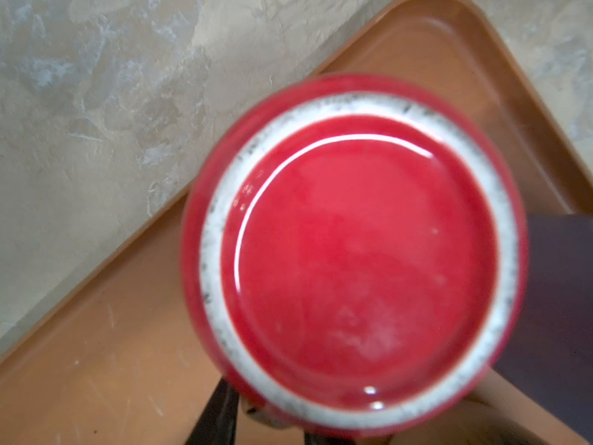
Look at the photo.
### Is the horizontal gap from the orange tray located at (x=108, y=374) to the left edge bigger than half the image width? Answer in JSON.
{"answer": "no"}

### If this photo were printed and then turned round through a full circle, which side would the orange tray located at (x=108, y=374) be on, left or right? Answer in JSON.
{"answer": "left"}

